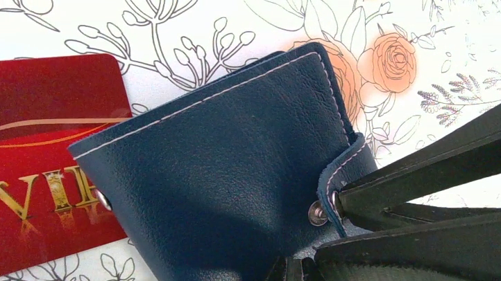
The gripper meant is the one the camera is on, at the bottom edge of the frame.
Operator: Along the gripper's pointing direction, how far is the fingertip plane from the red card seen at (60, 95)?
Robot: Looks like 0.4 inches.
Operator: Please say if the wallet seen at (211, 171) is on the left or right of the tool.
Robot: Left, that's it.
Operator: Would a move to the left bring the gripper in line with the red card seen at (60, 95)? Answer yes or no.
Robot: yes
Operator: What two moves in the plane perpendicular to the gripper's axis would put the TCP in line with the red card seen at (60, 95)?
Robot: It's 2.5 inches to the left and 2.1 inches up in the gripper's frame.
